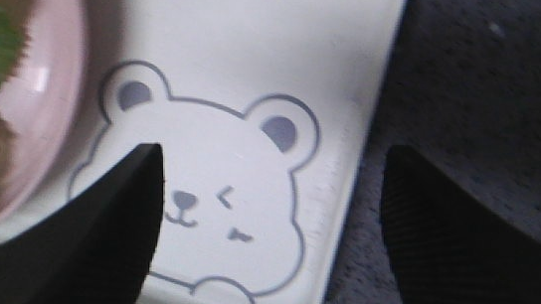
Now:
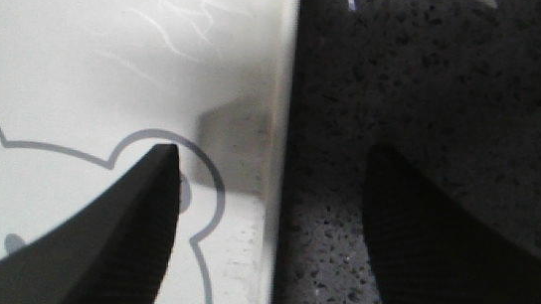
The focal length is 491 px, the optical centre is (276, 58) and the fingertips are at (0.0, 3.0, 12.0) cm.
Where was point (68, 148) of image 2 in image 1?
[216, 103]
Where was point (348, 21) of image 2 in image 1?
[418, 38]
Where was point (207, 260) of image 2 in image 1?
[298, 187]
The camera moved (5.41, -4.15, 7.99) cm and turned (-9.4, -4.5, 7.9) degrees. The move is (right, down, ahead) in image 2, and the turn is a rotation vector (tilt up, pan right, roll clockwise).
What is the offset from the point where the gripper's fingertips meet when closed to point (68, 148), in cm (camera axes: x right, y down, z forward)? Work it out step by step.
In image 1: (216, 103)
Lens distortion: small
With the camera's turn undone = (216, 103) rotated by (9.4, 4.5, -7.9) degrees = (256, 28)
Parallax in x = 256 − 68 = 188 px
Pixels from centre = 256 − 276 = -20 px
Depth = (focal length × move right − pixels from centre × move ahead) ÷ parallax = (491 × 5.41 − (-20) × 7.99) ÷ 188 = (2656.31 − (-159.8)) ÷ 188 = 2816.11 ÷ 188 = 15.0 cm
Right of the camera = (x − centre x) × depth ÷ focal length = (68 − 276) × 15.0 ÷ 491 = -6.4 cm
Down from the camera = (y − centre y) × depth ÷ focal length = (148 − 58) × 15.0 ÷ 491 = 2.7 cm
Offset = (right, down, depth) − fingertips = (-6.4, 2.7, 15.0) − (0.0, 3.0, 12.0) = (-6.4, -0.3, 3.0) cm
If I closed now, would that point be between the fingertips? no
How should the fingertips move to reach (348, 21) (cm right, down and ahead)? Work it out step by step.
In image 1: (418, 38)
Lens distortion: small
With the camera's turn undone = (418, 38) rotated by (9.4, 4.5, -7.9) degrees = (455, -69)
Parallax in x = 455 − 348 = 107 px
Pixels from centre = 455 − 276 = 179 px
Depth = (focal length × move right − pixels from centre × move ahead) ÷ parallax = (491 × 5.41 − 179 × 7.99) ÷ 107 = (2656.31 − 1430.21) ÷ 107 = 1226.1 ÷ 107 = 11.5 cm
Right of the camera = (x − centre x) × depth ÷ focal length = (348 − 276) × 11.5 ÷ 491 = 1.7 cm
Down from the camera = (y − centre y) × depth ÷ focal length = (21 − 58) × 11.5 ÷ 491 = -0.9 cm
Offset = (right, down, depth) − fingertips = (1.7, -0.9, 11.5) − (0.0, 3.0, 12.0) = (1.7, -3.9, -0.5) cm
If I closed now, would that point be between the fingertips? no
